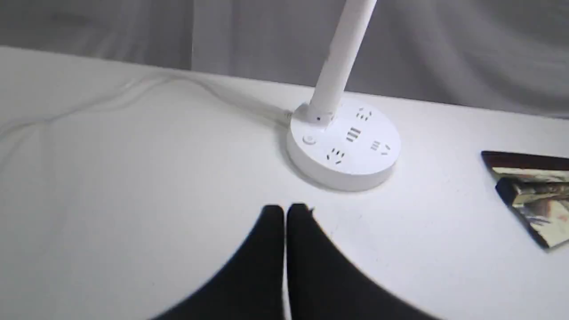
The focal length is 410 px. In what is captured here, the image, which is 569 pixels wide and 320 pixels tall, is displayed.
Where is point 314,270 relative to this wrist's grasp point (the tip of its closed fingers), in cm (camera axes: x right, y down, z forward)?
(0.4, -0.9, -4.1)

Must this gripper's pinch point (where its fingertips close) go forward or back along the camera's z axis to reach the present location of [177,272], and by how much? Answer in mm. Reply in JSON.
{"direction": "forward", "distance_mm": 278}

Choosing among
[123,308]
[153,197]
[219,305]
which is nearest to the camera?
[219,305]

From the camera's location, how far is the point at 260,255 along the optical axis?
3.39 inches

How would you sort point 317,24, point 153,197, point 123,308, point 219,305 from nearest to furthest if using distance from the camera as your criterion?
point 219,305
point 123,308
point 153,197
point 317,24

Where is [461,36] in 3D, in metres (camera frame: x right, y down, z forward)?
(0.606, -0.395, 1.413)

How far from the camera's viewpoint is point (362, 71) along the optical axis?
58.17 inches

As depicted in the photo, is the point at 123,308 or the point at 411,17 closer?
the point at 123,308

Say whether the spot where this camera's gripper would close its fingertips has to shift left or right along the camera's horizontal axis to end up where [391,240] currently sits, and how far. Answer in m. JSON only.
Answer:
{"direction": "right", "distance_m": 0.118}

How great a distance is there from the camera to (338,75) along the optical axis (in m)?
0.472

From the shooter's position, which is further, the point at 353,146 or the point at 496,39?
the point at 496,39

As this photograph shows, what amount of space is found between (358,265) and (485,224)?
17.6 cm

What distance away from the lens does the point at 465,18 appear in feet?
4.510

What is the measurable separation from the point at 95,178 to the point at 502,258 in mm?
463

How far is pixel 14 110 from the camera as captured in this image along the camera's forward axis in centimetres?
51.6

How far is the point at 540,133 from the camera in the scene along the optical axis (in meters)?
0.637

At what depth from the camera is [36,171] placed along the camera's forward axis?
45.7 cm

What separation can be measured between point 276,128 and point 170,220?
0.197 m

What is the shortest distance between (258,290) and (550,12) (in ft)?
5.356

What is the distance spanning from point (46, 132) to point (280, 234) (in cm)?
49.5

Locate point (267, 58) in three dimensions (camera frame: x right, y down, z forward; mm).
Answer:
(-54, -307, 1357)

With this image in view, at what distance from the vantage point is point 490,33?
4.617ft

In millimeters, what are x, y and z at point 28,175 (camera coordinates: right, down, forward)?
(-279, 26, 452)

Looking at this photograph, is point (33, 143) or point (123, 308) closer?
point (123, 308)

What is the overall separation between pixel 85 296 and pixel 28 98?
0.977 feet

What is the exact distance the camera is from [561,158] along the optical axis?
1.950ft

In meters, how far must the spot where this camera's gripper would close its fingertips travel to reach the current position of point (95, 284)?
0.325
